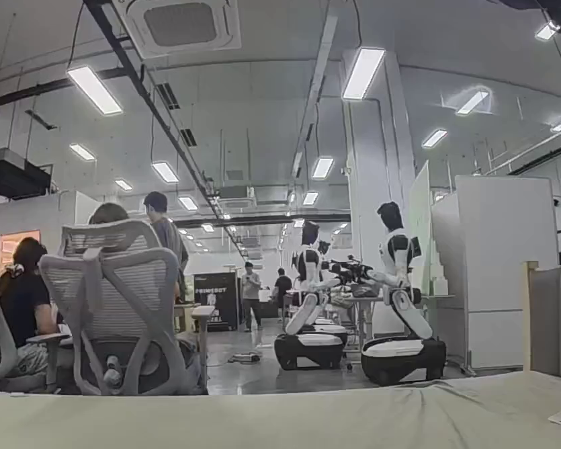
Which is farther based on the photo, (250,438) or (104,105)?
(104,105)

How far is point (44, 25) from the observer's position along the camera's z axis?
14.059 feet

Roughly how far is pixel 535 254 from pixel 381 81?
14.479 feet

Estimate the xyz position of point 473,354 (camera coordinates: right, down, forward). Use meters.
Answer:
(1.688, 1.044, 2.899)

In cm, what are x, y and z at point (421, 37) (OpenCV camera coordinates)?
(225.6, -314.7, 565.1)

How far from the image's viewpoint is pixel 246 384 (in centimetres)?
313.6

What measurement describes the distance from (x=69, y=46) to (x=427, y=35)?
5.38 metres

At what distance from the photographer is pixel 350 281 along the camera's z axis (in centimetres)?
345.1

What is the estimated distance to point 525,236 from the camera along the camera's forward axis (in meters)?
3.02

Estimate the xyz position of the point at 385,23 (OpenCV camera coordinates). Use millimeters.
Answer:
(1606, -3178, 5417)

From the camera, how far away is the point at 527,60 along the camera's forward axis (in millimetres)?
5714

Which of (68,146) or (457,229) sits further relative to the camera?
(68,146)

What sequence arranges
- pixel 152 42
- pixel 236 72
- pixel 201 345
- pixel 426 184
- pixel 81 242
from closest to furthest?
pixel 81 242, pixel 201 345, pixel 152 42, pixel 426 184, pixel 236 72

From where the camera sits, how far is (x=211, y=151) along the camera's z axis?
8085 millimetres

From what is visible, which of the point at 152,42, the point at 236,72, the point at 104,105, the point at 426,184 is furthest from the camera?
the point at 236,72

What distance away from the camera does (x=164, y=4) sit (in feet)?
9.56

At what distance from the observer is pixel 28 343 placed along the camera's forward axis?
145.4 cm

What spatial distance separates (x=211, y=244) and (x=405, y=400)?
715.1 cm

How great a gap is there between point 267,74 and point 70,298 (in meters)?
6.10

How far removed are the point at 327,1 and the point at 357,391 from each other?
5075 millimetres

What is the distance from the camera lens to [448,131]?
7.11 m

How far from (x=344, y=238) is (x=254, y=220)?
1.86 meters

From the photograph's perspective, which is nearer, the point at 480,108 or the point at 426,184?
the point at 426,184
